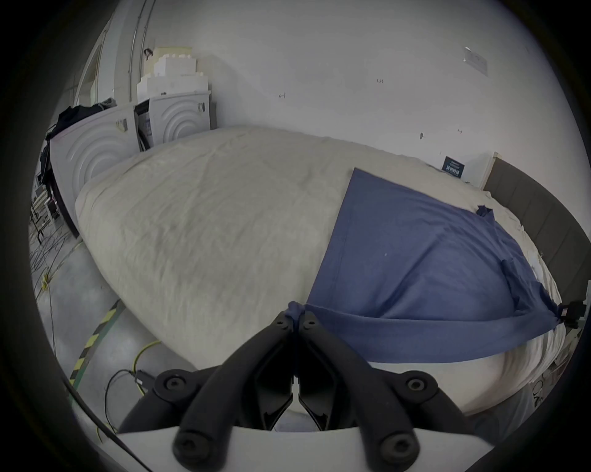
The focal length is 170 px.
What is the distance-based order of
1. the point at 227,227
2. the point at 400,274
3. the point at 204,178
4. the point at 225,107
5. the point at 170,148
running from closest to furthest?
the point at 400,274
the point at 227,227
the point at 204,178
the point at 170,148
the point at 225,107

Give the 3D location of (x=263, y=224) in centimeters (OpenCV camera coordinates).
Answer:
(-4.7, -1.7, 24.6)

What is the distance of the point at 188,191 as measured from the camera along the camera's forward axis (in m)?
0.306

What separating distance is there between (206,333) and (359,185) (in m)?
0.389

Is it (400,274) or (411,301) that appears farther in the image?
(400,274)

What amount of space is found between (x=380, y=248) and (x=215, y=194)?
0.296 metres

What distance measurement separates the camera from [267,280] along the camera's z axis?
0.595ft

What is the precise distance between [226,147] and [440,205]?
2.317 ft

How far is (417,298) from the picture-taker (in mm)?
165

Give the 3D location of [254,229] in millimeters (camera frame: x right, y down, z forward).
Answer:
(-58, -10, 238)

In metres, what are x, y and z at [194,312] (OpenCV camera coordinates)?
(-0.103, 0.076, 0.146)

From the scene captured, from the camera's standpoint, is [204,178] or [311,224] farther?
[204,178]

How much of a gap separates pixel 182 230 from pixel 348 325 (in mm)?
246

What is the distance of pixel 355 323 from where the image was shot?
5.60 inches

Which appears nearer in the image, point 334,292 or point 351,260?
point 334,292

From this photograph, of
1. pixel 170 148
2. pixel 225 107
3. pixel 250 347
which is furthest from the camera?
pixel 225 107

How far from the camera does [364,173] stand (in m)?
0.425

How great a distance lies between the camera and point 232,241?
0.712 feet

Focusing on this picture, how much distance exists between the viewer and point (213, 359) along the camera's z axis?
0.412ft

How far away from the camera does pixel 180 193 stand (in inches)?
11.76

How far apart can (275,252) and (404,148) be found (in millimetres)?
1175

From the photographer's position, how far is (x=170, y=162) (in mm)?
456

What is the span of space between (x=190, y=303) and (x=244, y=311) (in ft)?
0.195
